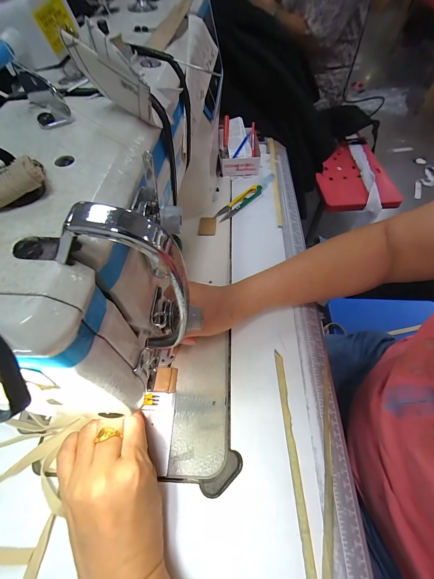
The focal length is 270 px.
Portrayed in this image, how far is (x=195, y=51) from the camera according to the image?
0.202 meters

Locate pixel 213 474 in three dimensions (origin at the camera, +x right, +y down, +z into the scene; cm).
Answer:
(-0.3, 16.5, 23.8)

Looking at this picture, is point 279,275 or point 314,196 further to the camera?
point 314,196

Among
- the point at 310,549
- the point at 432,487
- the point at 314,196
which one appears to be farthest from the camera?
the point at 314,196

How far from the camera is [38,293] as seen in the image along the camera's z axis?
0.082 meters

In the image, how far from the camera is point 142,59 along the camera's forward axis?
0.589 feet

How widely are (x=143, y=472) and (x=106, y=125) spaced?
220 mm

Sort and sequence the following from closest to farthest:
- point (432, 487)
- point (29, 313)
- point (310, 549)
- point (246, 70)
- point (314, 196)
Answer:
1. point (29, 313)
2. point (310, 549)
3. point (432, 487)
4. point (246, 70)
5. point (314, 196)

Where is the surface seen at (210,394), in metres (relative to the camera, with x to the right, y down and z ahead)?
(-0.007, 0.108, 0.274)

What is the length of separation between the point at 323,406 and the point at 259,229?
254mm

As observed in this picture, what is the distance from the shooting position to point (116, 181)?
0.382 ft

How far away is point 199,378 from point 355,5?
1.289 m

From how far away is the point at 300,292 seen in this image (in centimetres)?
30.5

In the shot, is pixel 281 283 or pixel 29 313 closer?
pixel 29 313

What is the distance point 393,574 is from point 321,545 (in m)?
0.192

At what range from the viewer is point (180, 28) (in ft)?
0.664

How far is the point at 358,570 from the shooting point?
20.9 cm

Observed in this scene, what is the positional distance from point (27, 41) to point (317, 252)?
0.983 feet

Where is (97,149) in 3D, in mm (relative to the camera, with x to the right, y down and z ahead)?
(-55, -65, 123)

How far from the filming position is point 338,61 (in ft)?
3.256

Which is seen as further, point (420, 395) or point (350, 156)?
point (350, 156)

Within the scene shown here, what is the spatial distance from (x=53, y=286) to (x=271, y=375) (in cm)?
25.0

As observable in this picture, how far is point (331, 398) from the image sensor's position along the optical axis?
28.1 cm
